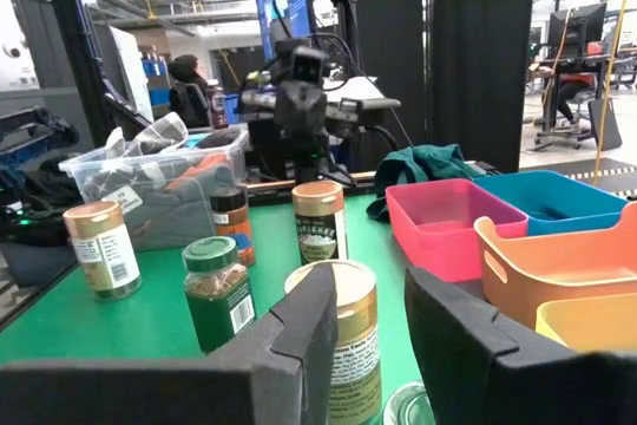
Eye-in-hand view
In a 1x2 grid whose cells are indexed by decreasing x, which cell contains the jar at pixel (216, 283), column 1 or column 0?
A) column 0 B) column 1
B)
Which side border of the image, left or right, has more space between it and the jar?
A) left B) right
B)
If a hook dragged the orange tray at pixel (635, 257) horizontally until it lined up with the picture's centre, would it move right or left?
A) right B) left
B)
